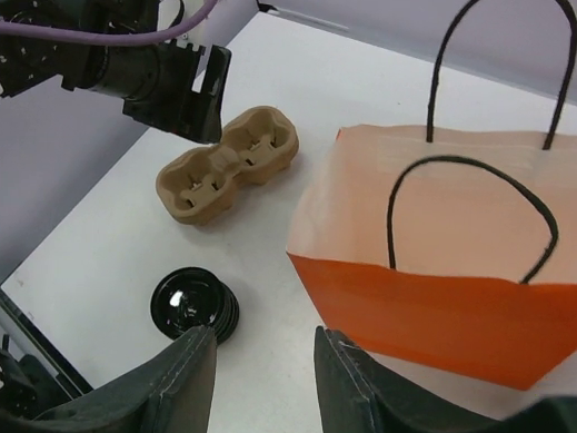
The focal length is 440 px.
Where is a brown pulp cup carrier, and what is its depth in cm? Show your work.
Pixel: (197, 187)
Opposite edges: (167, 207), (291, 123)
Apparent size = sqrt((291 - 167)^2 + (207 - 123)^2) = 150 px
Real size: about 21.1 cm
Depth = focal length * real size / apparent size = 440 * 21.1 / 150 = 61.9 cm
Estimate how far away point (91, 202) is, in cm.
74.5
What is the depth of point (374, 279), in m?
0.296
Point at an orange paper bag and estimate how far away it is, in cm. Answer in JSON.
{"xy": [415, 240], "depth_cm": 42.9}
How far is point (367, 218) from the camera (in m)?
0.408
